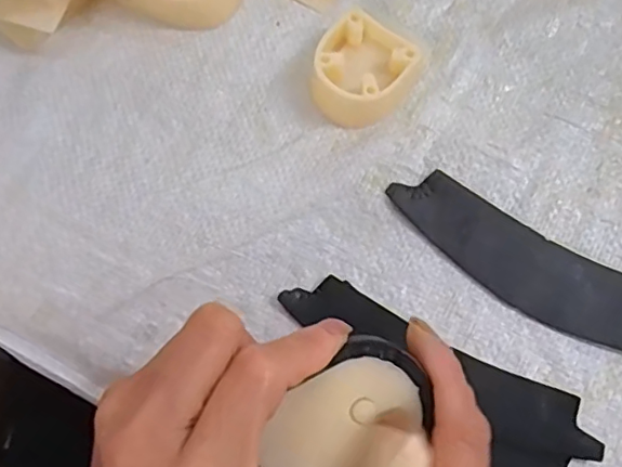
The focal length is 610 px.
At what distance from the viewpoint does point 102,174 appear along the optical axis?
312 millimetres

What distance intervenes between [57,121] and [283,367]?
209mm

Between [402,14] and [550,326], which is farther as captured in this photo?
[402,14]

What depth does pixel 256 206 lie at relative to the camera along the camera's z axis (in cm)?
30.1

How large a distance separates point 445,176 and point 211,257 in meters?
0.122

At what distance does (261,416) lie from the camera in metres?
0.174

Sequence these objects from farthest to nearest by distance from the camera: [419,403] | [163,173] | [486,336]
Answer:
[163,173], [486,336], [419,403]

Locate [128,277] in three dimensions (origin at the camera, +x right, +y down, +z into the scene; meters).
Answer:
(-0.086, 0.021, 0.295)

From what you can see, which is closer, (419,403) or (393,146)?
(419,403)

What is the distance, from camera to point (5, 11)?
0.308m

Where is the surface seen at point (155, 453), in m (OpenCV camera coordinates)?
(-0.043, 0.061, 0.172)

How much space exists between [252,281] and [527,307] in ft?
0.434

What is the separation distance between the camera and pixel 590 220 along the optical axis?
0.294 metres

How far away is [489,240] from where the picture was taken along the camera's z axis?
0.954 ft

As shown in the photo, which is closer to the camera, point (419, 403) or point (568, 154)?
point (419, 403)

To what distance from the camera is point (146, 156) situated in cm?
31.4

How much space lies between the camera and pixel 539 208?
0.296 m

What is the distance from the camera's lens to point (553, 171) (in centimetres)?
30.0

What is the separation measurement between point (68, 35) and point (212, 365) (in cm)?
23.7

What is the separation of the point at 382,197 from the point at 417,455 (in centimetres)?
14.3

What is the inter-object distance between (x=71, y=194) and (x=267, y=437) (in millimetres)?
168

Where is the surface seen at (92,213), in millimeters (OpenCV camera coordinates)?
(-105, -9, 305)

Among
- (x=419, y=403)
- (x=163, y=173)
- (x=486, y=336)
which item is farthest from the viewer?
(x=163, y=173)
